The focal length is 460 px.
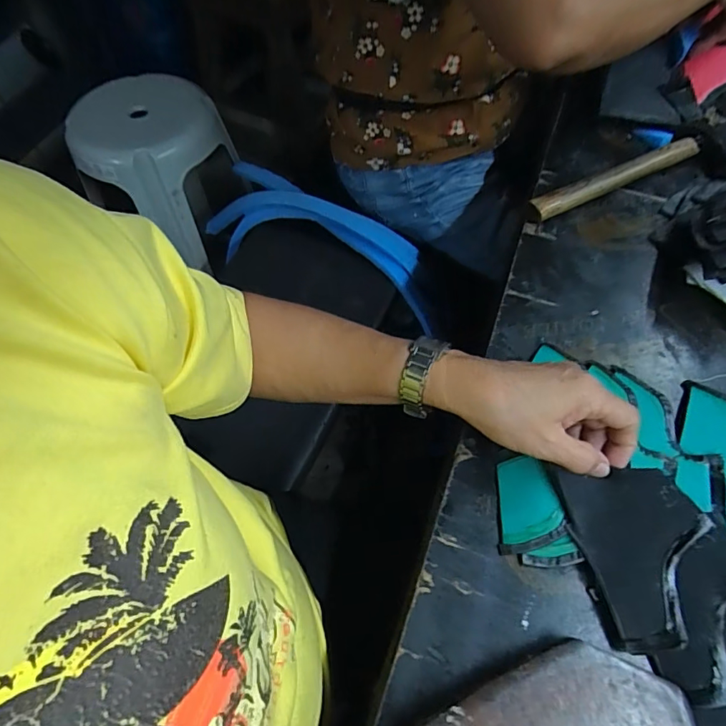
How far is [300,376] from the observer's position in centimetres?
35.7

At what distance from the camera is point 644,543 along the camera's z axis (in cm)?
30.6

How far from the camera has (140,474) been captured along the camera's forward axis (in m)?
0.194

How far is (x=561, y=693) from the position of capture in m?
0.278

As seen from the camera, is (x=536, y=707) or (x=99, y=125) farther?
(x=99, y=125)

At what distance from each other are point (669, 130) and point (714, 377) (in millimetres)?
300

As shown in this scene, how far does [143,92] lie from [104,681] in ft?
3.489

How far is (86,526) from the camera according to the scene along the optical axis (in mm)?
168

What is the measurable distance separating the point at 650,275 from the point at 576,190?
0.380 feet

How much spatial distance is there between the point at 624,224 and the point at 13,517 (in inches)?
21.30

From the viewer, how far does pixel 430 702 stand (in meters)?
0.297

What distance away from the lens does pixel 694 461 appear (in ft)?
1.149

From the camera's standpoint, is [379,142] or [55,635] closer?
[55,635]

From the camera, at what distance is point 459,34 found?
550 millimetres

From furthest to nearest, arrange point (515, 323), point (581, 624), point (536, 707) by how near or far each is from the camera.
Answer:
point (515, 323) > point (581, 624) > point (536, 707)

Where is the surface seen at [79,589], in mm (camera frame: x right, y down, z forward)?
(-100, 80, 164)

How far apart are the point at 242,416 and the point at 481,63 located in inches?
21.72

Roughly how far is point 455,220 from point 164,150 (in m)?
0.573

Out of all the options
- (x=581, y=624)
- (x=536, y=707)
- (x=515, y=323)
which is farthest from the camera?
(x=515, y=323)

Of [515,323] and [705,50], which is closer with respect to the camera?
[515,323]

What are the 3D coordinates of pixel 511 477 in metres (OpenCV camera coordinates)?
(0.113, 0.087, 0.353)

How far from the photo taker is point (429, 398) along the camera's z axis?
317 millimetres

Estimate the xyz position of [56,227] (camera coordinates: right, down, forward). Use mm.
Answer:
(-117, -52, 177)
